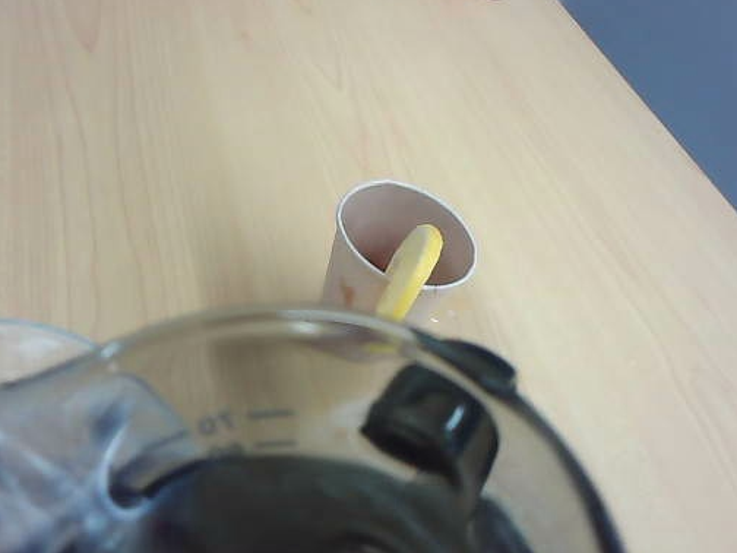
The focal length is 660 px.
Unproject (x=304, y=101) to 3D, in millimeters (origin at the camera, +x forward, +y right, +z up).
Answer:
(543, -52, 143)

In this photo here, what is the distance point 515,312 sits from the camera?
1.514 ft

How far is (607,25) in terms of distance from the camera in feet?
7.223

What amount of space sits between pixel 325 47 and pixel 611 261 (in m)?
0.316

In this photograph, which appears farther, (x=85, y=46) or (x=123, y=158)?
(x=85, y=46)

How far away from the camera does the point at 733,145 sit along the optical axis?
5.706 feet

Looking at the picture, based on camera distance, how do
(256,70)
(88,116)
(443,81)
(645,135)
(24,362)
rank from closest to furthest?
(24,362) < (88,116) < (256,70) < (443,81) < (645,135)

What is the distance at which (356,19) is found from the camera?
65.9cm

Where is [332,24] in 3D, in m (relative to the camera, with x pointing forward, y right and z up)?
(0.638, -0.035, 0.244)

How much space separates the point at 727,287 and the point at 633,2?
1.836 metres

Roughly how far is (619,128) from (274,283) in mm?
449

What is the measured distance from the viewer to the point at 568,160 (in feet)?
2.012

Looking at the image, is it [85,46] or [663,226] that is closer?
[85,46]

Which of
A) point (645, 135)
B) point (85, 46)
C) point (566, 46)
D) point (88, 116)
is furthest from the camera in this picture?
point (566, 46)

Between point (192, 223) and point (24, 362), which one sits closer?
point (24, 362)

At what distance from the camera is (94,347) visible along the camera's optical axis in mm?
345

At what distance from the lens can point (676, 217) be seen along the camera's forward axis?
608 millimetres

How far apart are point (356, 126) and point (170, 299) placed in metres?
0.235

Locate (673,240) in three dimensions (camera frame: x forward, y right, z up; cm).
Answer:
(58.3, 26.8, 3.2)

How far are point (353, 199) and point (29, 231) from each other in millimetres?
187

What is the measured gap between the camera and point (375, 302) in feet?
1.071

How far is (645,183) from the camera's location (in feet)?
2.067

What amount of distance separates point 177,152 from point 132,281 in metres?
0.117
